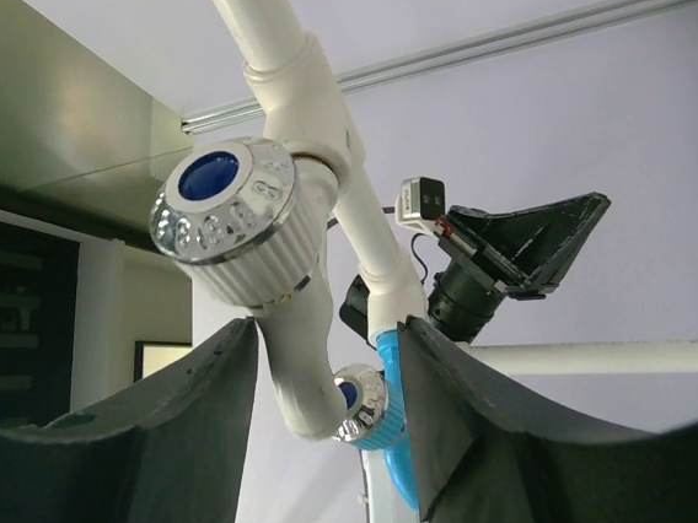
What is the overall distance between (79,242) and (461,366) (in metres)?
2.042

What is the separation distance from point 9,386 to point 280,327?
74.16 inches

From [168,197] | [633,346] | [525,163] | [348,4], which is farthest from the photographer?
[525,163]

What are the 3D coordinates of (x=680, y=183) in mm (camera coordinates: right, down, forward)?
(487, -115, 717)

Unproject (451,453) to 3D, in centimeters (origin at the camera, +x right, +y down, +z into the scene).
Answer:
(1.8, 3.4, 8.5)

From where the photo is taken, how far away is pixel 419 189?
0.430 m

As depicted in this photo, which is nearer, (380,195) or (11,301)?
(380,195)

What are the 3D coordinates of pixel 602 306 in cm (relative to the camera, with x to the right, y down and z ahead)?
(37.6, 6.6, 71.7)

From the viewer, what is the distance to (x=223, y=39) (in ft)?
2.585

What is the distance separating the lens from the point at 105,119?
120.1cm

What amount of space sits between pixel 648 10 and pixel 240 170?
0.899 meters

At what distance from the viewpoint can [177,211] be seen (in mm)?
112

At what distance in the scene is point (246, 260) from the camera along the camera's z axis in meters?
0.111

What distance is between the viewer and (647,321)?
0.696 meters

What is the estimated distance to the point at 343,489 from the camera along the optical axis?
30.49 inches

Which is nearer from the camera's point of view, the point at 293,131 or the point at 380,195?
the point at 293,131

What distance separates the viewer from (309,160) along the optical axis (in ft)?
0.591

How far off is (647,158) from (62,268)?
183.3cm

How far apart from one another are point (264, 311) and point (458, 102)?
810mm

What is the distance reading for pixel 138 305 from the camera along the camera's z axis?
1.965 metres

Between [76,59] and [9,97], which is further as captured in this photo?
[9,97]

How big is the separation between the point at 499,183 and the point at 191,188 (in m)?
0.749

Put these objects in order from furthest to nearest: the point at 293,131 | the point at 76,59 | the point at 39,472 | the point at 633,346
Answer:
1. the point at 76,59
2. the point at 633,346
3. the point at 293,131
4. the point at 39,472
